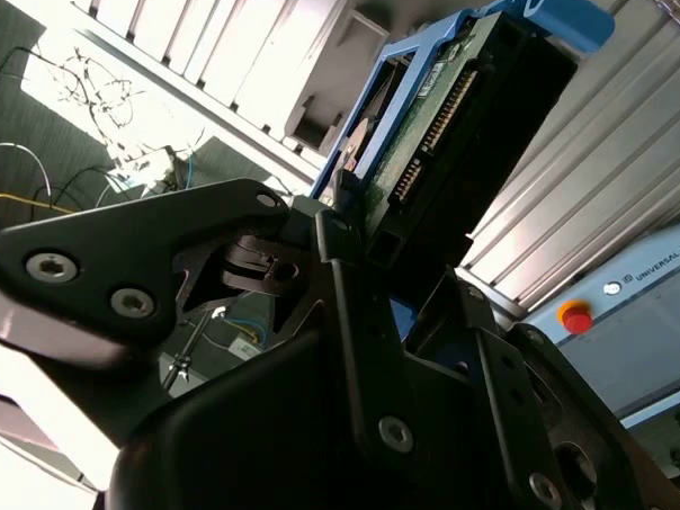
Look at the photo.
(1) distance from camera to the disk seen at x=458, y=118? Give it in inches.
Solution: approx. 4.6 in
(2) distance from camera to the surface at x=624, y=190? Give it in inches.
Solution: approx. 18.1 in
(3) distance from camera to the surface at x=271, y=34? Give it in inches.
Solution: approx. 16.6 in
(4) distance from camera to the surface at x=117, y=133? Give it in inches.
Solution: approx. 53.9 in
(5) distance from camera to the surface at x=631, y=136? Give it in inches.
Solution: approx. 16.9 in
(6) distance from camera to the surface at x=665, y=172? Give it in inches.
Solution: approx. 17.5 in
